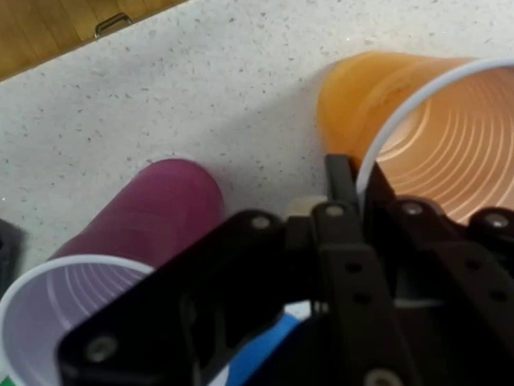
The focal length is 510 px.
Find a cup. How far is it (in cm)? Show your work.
Location: (161, 213)
Opposite edges: (6, 367), (199, 166)
Apparent size = sqrt((199 - 6)**2 + (367 - 166)**2) = 279 px
Physical size ~ 13.0 cm
Depth = focal length * physical size / apparent size = 510 * 13.0 / 279 = 23.8 cm
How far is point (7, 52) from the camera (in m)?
1.22
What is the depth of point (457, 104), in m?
0.22
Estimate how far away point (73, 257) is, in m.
0.18
